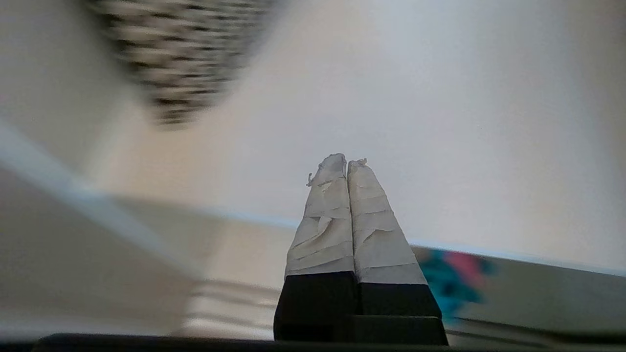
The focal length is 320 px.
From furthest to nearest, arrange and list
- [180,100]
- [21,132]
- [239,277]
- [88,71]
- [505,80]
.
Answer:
[239,277] → [505,80] → [180,100] → [88,71] → [21,132]

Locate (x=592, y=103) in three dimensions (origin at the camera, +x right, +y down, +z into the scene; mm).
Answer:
(353, -96, 398)

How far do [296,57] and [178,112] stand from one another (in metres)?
0.16

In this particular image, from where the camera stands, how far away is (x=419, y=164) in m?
0.34

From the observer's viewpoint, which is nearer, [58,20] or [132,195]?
[58,20]

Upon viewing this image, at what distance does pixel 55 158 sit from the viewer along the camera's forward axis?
0.879ft

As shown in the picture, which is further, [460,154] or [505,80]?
[505,80]

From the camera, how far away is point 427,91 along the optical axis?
385 millimetres

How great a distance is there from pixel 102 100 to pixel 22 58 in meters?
0.08

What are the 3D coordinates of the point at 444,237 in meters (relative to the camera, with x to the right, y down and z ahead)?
(0.124, 0.054, 0.298)

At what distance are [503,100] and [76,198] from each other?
0.48 meters

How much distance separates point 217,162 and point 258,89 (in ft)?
0.34

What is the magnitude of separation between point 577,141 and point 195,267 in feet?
2.06

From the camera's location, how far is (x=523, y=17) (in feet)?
1.54

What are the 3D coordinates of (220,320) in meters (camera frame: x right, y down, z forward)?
(-0.194, 0.300, 0.676)

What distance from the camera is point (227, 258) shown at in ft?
2.40

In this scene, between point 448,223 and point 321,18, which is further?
point 321,18

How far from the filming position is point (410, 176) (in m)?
0.33

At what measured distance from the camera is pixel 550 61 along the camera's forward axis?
0.43 metres

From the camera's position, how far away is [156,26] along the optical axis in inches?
10.90

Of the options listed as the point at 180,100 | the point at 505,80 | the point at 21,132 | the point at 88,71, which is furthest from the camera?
the point at 505,80

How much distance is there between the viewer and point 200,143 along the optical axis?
0.33 m
